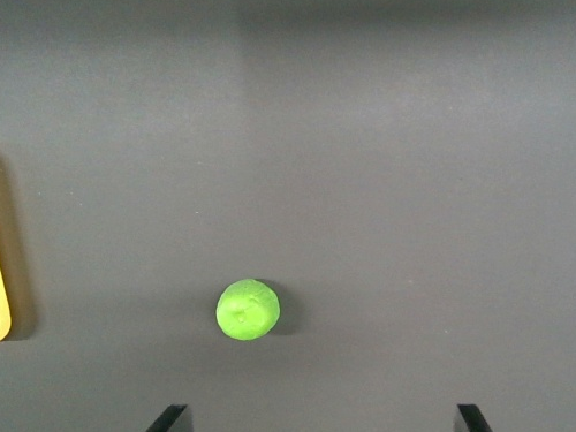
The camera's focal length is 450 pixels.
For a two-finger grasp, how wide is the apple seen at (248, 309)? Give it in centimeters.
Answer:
8.0 cm
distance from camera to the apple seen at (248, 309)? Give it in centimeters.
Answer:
53.9 cm
